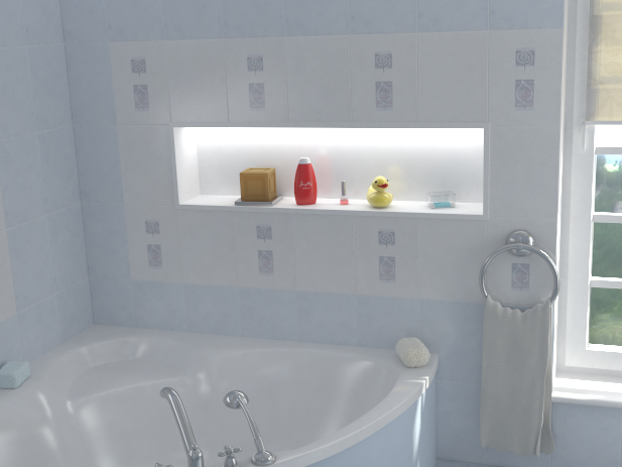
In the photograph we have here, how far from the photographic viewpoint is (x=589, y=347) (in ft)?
11.4

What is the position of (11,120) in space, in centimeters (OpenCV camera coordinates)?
(-113, -43, 339)

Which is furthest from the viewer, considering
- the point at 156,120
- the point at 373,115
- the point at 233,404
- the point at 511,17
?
the point at 156,120

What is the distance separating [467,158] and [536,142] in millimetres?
350

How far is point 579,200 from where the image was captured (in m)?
3.34

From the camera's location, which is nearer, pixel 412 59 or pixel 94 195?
pixel 412 59

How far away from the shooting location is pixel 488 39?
10.3 ft

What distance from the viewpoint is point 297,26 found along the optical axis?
3346mm

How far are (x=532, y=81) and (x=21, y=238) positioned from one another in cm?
200

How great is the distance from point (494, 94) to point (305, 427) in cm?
147

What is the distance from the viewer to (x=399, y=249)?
342 cm

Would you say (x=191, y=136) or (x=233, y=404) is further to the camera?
(x=191, y=136)

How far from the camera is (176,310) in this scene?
12.5 ft

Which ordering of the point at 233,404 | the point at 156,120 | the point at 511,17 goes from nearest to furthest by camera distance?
the point at 233,404 → the point at 511,17 → the point at 156,120

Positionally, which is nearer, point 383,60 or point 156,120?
point 383,60

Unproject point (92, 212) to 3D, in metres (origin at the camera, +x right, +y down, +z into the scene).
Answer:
(-0.94, -0.09, 3.84)

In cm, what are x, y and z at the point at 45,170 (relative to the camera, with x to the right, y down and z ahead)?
(-107, -25, 360)

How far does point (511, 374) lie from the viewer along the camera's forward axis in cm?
333

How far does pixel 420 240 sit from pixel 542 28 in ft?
2.88

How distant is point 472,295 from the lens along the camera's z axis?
3372 mm

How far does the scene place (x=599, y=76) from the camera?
10.5ft

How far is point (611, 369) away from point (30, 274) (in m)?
2.30

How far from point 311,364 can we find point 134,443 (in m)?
0.75
